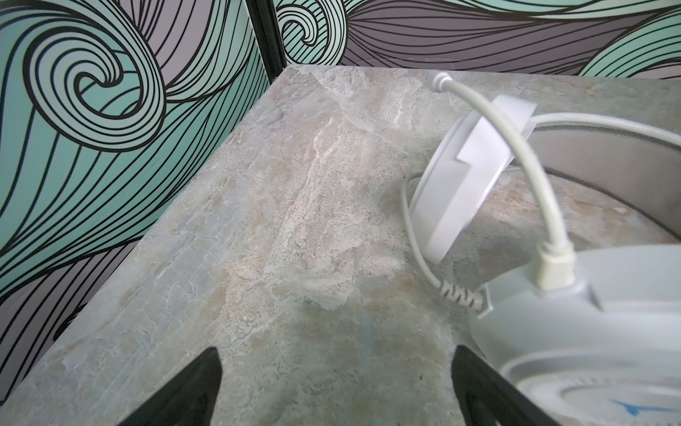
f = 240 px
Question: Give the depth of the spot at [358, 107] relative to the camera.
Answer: Close to 0.310 m.

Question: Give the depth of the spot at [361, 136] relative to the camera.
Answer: Close to 0.276 m.

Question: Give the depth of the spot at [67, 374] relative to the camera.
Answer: Close to 0.161 m.

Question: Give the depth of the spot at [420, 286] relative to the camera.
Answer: Close to 0.170 m.

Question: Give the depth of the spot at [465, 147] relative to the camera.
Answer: Close to 0.115 m.

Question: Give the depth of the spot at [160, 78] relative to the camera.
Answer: Close to 0.264 m.

